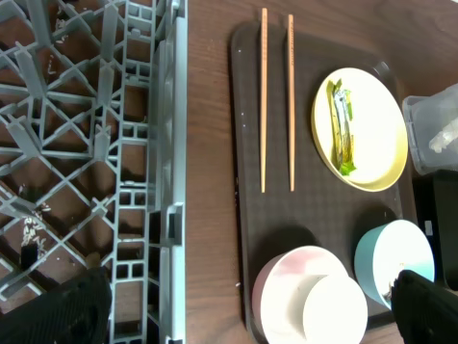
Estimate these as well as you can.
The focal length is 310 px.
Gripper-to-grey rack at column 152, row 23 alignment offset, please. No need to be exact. Left by 4in, up by 3in.
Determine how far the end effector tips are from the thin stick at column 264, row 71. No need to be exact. ~14in.
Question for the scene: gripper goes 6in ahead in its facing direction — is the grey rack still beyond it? Yes.
